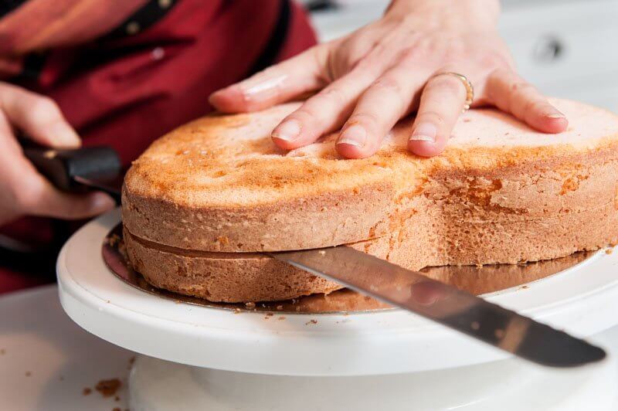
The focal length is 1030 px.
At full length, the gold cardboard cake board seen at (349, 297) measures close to 24.9 cm.
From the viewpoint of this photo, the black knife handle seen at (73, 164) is 63.5 cm away.
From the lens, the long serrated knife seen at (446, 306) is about 45.7 cm away.
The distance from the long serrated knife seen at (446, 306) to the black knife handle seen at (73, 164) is 28.2 cm.
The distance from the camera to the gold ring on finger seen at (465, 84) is 59.1 cm.
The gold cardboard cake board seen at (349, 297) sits 52.8 cm from the camera.
